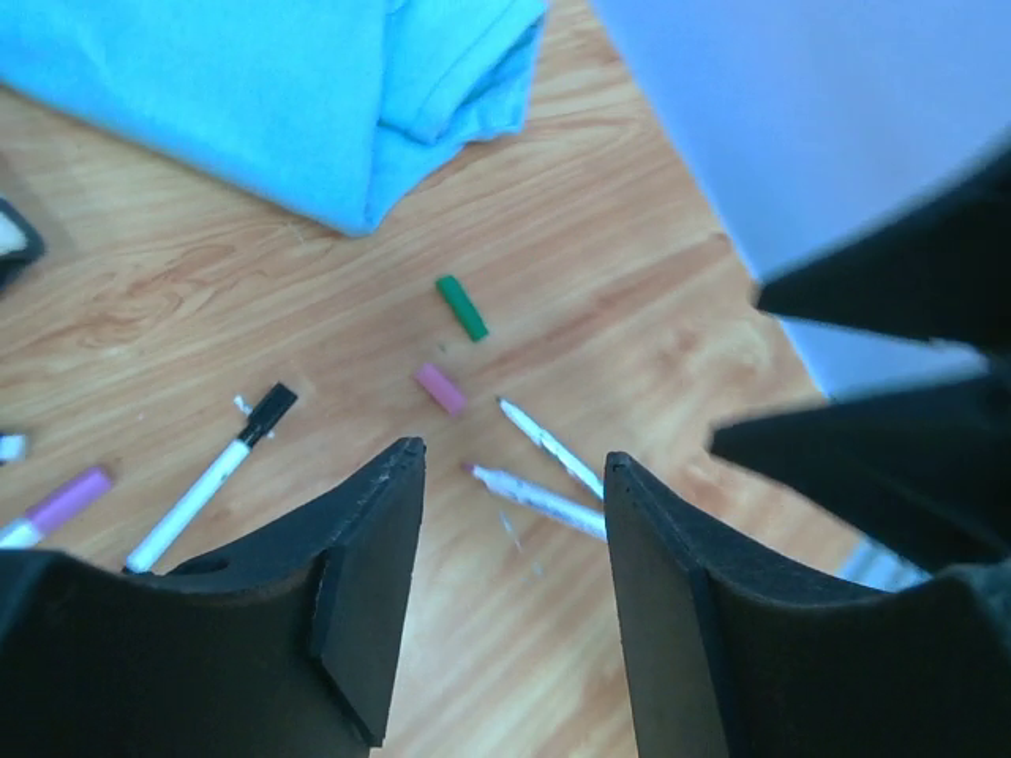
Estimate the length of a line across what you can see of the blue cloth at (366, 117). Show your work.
Actual size: about 23.6 cm
Edges: (81, 117), (523, 117)
Size in the image = 523 - 81 = 442 px
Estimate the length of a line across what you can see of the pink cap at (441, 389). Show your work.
Actual size: about 3.2 cm
Edges: (420, 368), (462, 410)
Size in the image = sqrt((462 - 420)^2 + (410 - 368)^2) = 59 px
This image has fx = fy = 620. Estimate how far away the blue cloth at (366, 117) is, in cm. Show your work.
Distance from the camera = focal length * actual size / size in the image = 620 * 23.6 / 442 = 33.1 cm
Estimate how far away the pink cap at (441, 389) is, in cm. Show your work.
Distance from the camera = focal length * actual size / size in the image = 620 * 3.2 / 59 = 33.6 cm
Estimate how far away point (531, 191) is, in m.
0.41
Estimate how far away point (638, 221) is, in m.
0.45
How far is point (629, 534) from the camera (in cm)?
11.3
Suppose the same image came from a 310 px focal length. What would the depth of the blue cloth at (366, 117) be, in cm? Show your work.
Distance from the camera = focal length * actual size / size in the image = 310 * 23.6 / 442 = 16.6 cm
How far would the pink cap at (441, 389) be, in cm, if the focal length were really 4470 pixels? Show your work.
Distance from the camera = focal length * actual size / size in the image = 4470 * 3.2 / 59 = 242.4 cm
